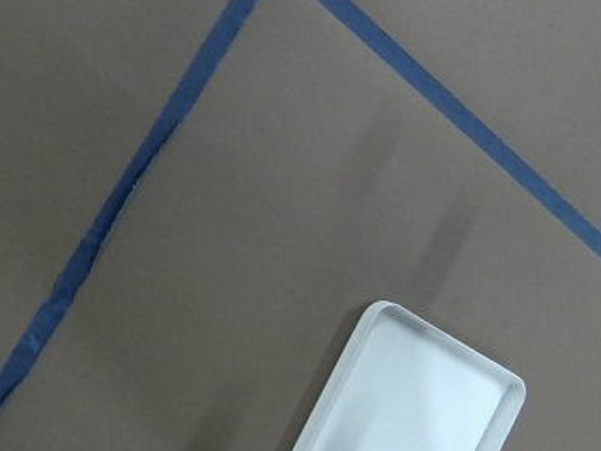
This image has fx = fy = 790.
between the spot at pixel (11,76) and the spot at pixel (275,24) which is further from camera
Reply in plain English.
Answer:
Checking the spot at pixel (11,76) against the spot at pixel (275,24), the farther from the camera turns out to be the spot at pixel (275,24).
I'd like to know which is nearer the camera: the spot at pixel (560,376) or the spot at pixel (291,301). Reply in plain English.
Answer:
Of the spot at pixel (560,376) and the spot at pixel (291,301), the one in front from the camera's view is the spot at pixel (291,301).
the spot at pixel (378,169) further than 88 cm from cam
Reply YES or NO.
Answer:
NO
